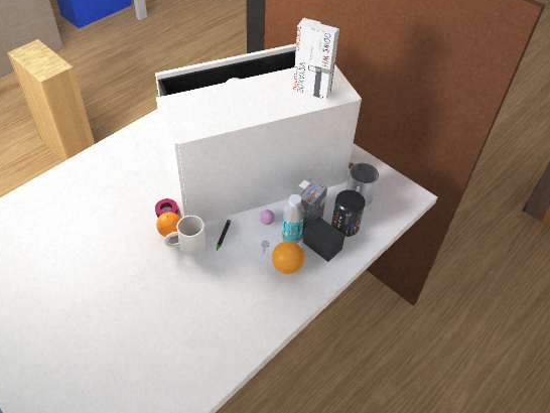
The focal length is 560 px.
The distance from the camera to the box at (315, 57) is 1.29 m.
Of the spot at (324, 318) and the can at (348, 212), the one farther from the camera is the spot at (324, 318).
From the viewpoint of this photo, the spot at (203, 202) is 1.43 m away.
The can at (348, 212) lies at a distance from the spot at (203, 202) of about 0.37 m.
